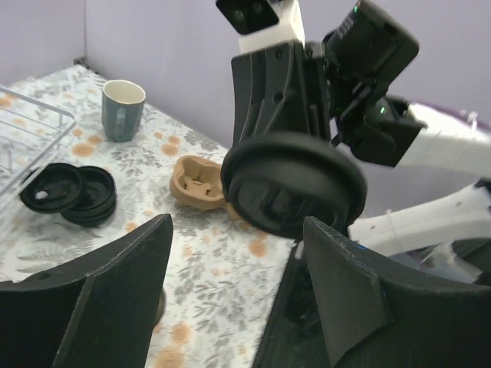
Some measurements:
Using clock directions with 12 straight ahead, is the dish rack seen at (x=34, y=126) nearer 3 o'clock or 9 o'clock for someone in front of the camera facing it?
=> 3 o'clock
If I poke the dish rack seen at (x=34, y=126) on its right side, will it slide toward the centre of the photo?
=> no
Which image half, right or left, should the arm drop a lid in so it is on the other side from the cup?
=> right
